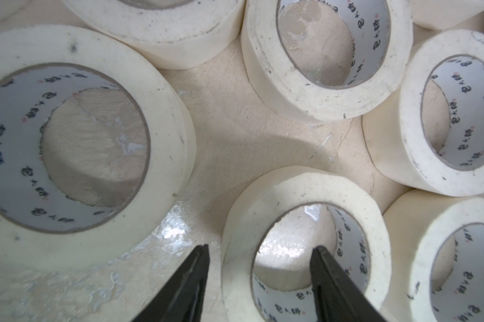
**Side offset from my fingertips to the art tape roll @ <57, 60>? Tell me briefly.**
It's 0.103 m left.

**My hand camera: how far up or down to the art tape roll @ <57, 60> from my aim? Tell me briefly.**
About 0.082 m up.

